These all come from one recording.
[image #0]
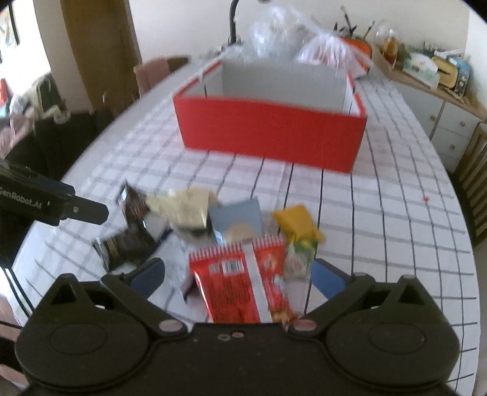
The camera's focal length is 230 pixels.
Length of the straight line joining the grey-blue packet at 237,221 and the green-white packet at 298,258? 7.9 centimetres.
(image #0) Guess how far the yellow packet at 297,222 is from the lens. 24.8 centimetres.
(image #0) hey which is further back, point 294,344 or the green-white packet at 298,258 The green-white packet at 298,258.
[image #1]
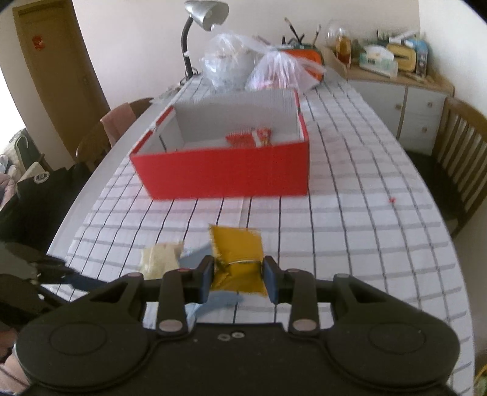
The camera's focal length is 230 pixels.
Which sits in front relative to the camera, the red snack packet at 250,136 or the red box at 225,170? The red box.
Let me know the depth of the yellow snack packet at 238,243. 14.3 centimetres.
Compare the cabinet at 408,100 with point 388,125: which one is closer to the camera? The cabinet at 408,100.
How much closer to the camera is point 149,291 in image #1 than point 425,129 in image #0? 60.0 centimetres.
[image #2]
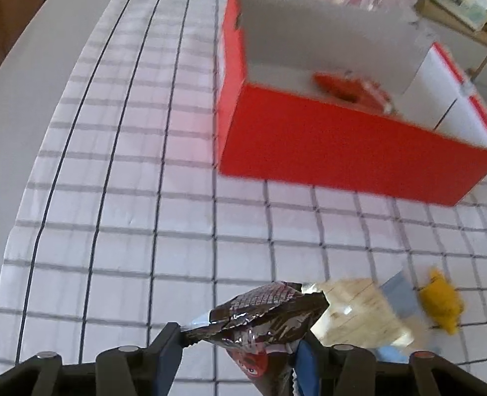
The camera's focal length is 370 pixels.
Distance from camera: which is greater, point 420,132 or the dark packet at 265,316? Point 420,132.
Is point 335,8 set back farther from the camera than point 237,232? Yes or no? Yes.
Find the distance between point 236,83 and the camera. 27.6 centimetres.
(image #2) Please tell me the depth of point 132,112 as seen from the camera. 36.0 centimetres.
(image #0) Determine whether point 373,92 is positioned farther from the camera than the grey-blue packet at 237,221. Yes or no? Yes.
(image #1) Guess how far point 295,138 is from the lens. 46.1 centimetres.
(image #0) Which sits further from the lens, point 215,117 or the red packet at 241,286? Point 215,117.
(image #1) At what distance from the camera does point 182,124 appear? 49.4 centimetres.
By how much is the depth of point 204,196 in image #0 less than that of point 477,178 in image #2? 9.8 centimetres.
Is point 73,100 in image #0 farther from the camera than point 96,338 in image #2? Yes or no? Yes.
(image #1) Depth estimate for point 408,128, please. 76.6 centimetres.
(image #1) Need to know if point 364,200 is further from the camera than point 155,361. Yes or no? Yes.
